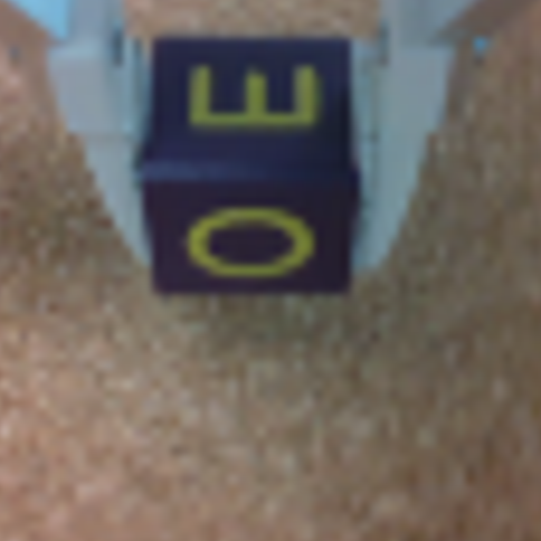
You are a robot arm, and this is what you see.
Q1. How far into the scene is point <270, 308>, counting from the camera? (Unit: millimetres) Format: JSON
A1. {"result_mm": 232}

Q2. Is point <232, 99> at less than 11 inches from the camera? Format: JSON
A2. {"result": true}

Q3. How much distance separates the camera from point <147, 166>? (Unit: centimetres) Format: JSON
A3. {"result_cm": 16}

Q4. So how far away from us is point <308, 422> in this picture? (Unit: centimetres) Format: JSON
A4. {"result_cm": 22}

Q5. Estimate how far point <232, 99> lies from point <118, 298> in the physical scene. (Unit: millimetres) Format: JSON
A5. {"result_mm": 79}

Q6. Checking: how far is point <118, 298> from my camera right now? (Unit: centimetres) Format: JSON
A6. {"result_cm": 23}

